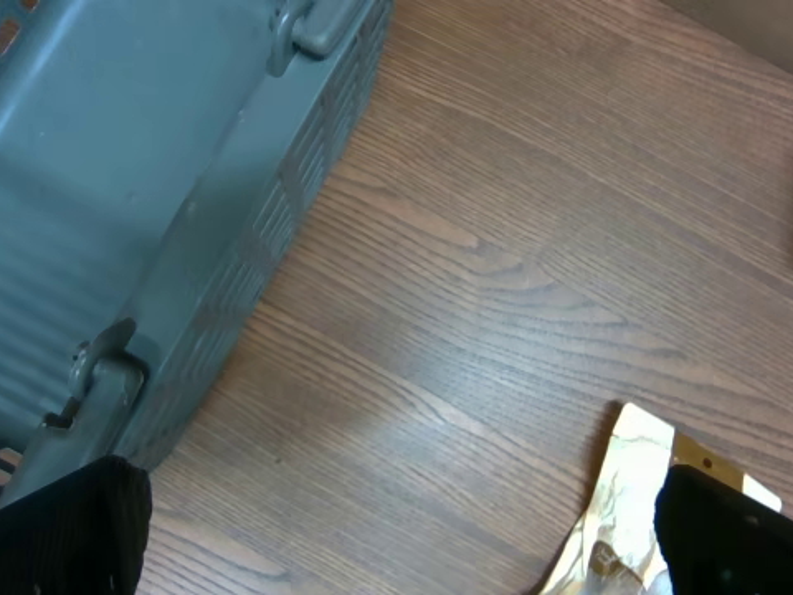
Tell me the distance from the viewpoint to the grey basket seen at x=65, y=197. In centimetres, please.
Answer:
39.4
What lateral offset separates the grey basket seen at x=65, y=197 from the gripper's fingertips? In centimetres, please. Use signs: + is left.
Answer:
24.7
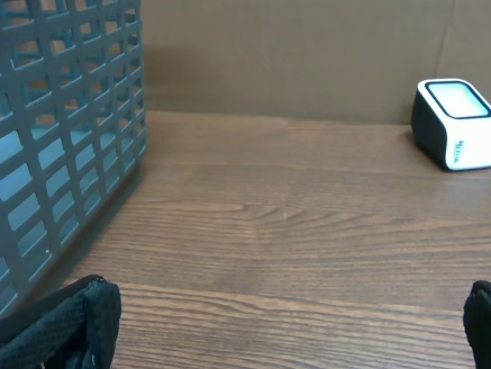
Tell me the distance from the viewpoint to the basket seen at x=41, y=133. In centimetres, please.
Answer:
24.9
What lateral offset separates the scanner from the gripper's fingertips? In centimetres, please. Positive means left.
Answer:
-21.5
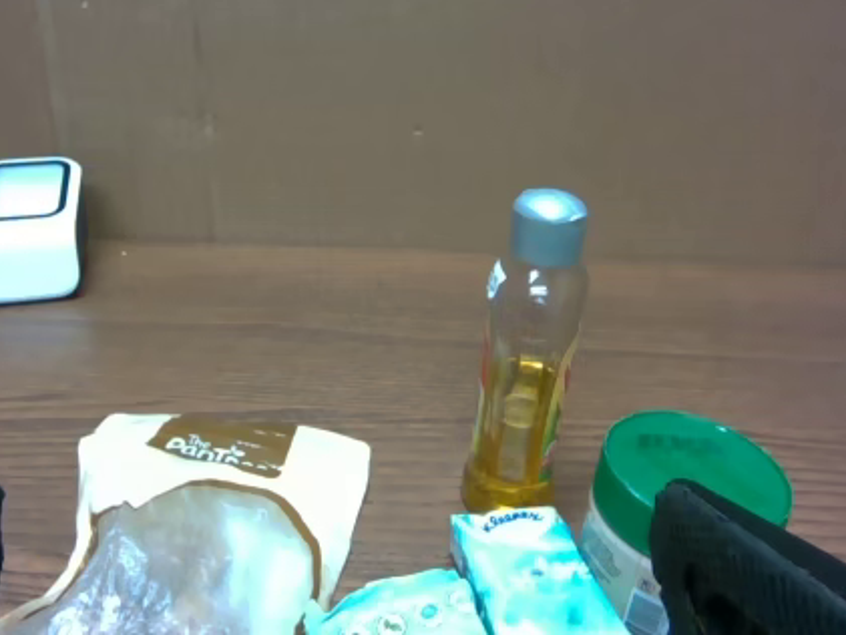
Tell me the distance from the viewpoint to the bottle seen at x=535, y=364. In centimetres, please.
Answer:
28.6
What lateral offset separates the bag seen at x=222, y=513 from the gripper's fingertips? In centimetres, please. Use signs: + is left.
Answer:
5.3
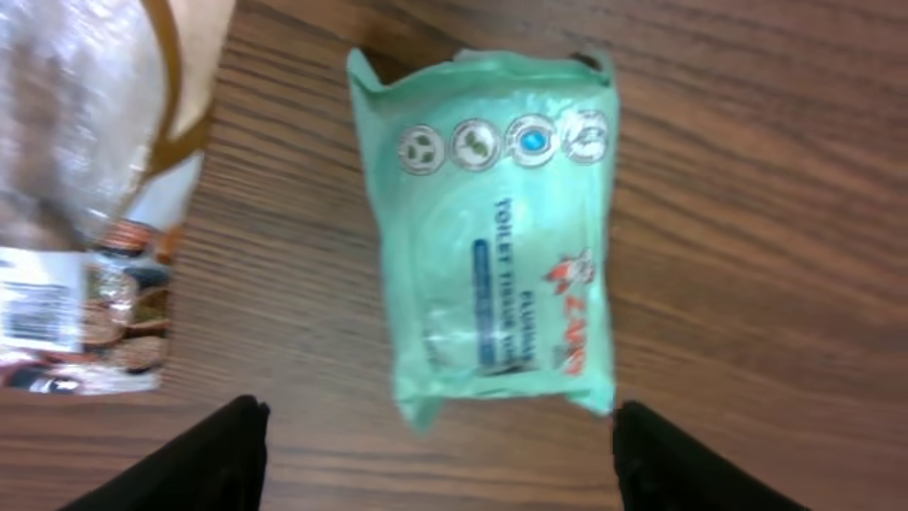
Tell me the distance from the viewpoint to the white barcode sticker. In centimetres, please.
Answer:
13.7
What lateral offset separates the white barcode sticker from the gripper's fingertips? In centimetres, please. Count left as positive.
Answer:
12.6
